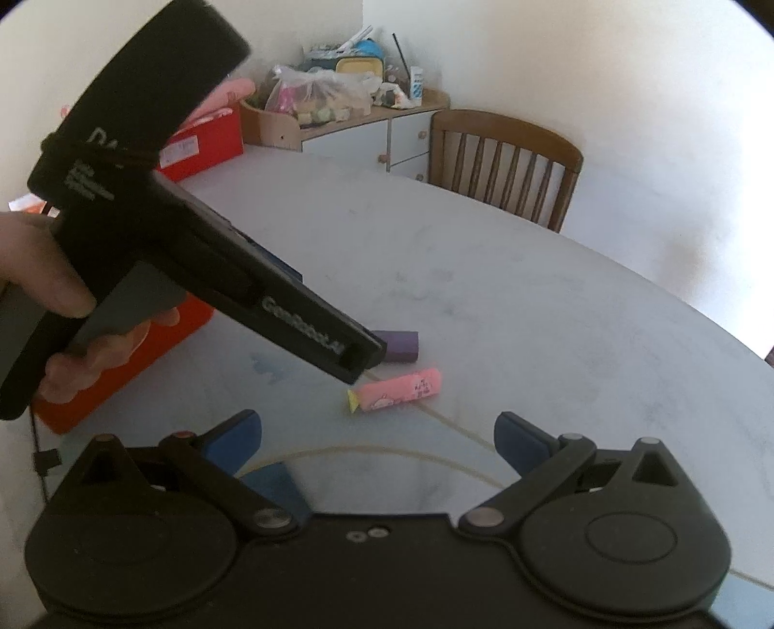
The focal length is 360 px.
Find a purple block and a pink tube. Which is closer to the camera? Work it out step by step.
Purple block: pixel (401, 343), depth ≈ 24.6 cm
Pink tube: pixel (417, 385), depth ≈ 22.2 cm
Comparison: 22.2 < 24.6
Closer to the camera: pink tube
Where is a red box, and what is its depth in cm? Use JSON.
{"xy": [211, 141], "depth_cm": 53.8}
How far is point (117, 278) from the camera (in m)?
0.097
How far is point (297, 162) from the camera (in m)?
0.557
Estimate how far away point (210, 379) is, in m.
0.237
